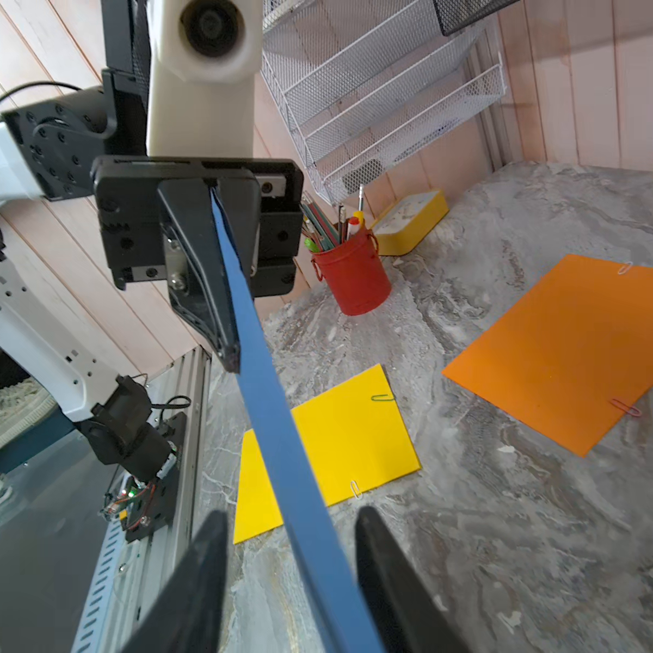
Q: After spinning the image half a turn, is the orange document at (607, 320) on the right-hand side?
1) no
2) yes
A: 1
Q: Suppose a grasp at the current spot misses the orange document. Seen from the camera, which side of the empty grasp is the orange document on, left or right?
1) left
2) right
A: 2
